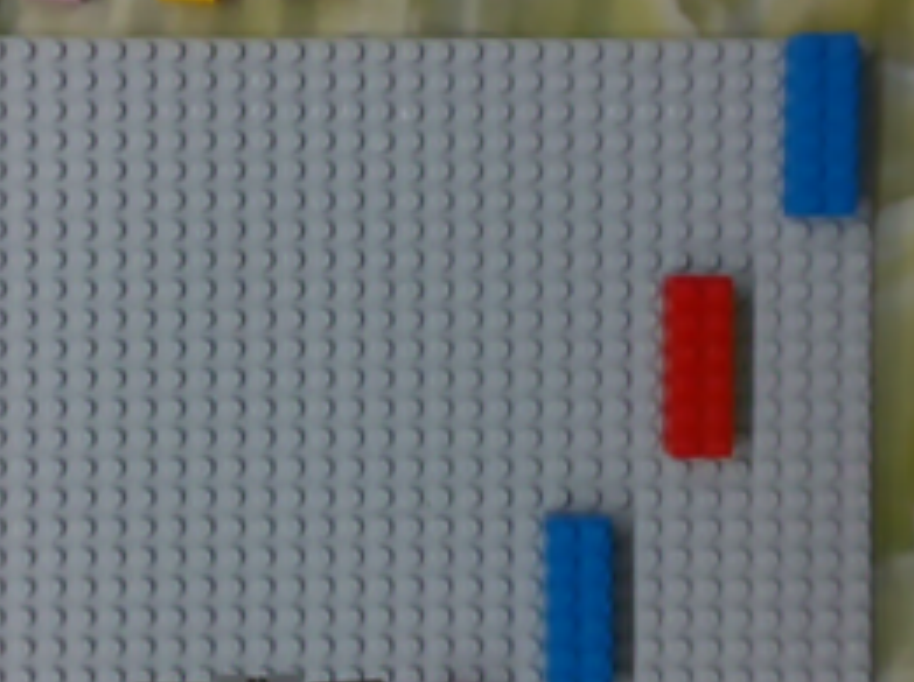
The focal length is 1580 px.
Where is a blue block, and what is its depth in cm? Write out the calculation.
Pixel: (821, 194)
Opposite edges: (821, 36), (821, 215)
Size in pixels = 215 - 36 = 179 px
Actual size ≈ 4.7 cm
Depth = focal length × actual size / size in pixels = 1580 × 4.7 / 179 = 41.5 cm
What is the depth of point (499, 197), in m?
0.422
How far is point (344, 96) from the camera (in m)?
0.422
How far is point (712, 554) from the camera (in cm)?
42.2
